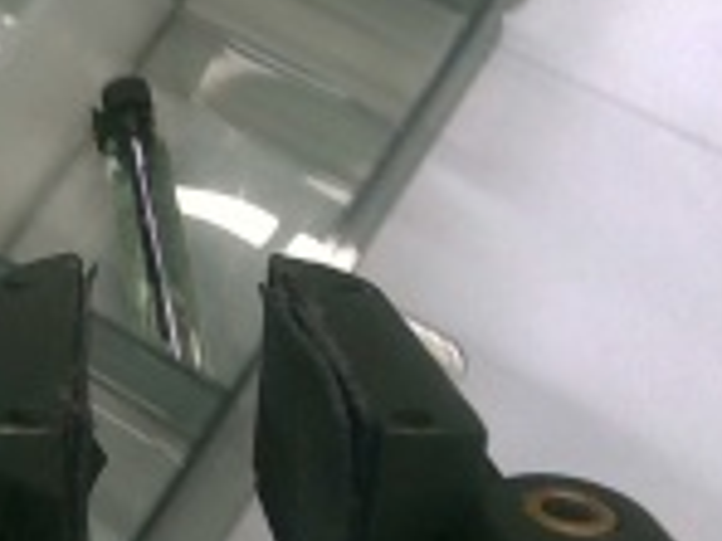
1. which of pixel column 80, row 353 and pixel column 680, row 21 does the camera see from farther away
Pixel column 680, row 21
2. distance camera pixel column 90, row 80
16.0 cm
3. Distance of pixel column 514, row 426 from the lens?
16.5 cm
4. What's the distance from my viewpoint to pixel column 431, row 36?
18.4 cm
